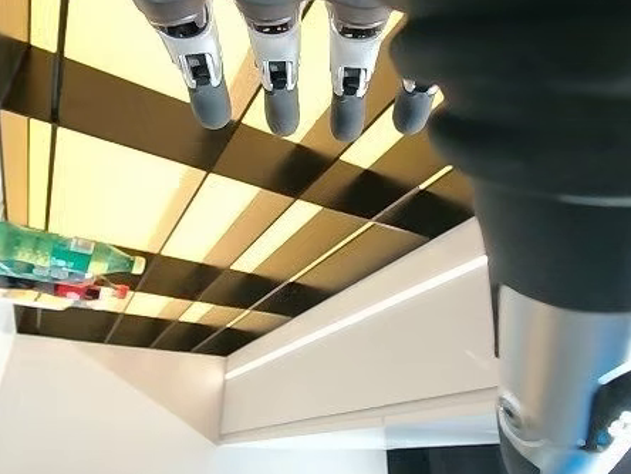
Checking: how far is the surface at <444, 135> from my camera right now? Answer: Roughly 7.4 cm.
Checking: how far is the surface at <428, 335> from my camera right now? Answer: Roughly 84.9 cm.
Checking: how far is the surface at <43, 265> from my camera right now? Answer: Roughly 71.6 cm.
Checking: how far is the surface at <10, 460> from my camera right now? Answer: Roughly 116.9 cm.
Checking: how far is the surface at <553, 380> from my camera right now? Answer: Roughly 8.3 cm.
